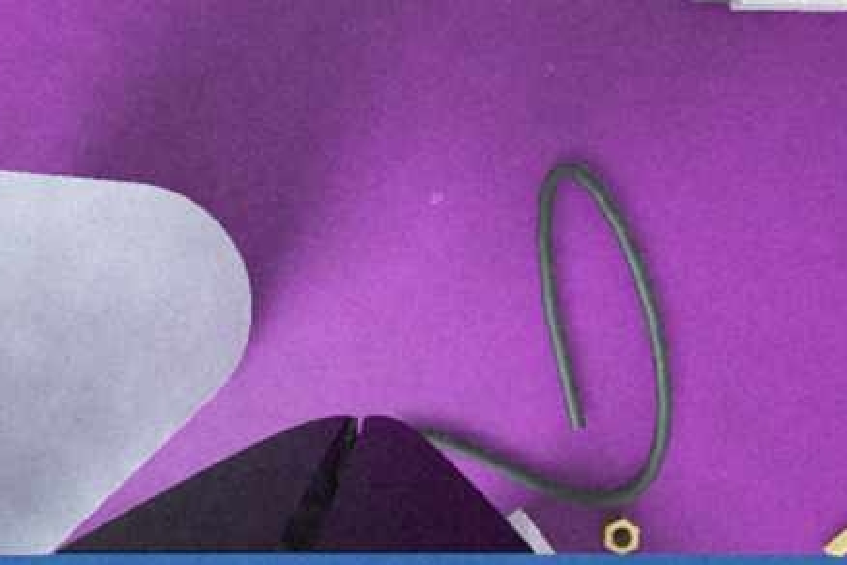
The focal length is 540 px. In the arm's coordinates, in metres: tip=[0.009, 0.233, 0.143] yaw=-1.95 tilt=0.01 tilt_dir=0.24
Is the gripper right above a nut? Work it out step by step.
Nut: at (623, 540)
Going straight down, the gripper lands at: (376, 367)
Gap right in the image ≈ 0.076 m
Gap up in the image ≈ -0.053 m
Image right, in the arm's axes = (cos(yaw), sin(yaw)) = (cos(-1.95), sin(-1.95)) = (-0.370, -0.929)
Image up, in the arm's axes = (-sin(yaw), cos(yaw)) = (0.929, -0.370)
Move = gap right × image right + gap up × image up = 0.076 × (-0.370, -0.929) + (-0.053) × (0.929, -0.370) = (-0.077, -0.051) m
Goal = tip + move = (0.009, 0.233) + (-0.077, -0.051) = (-0.068, 0.182) m
Length of the move = √((-0.077)² + (-0.051)²) = 0.092 m
Lined up (within 0.02 m)? 0.092 ≥ 0.02, so no
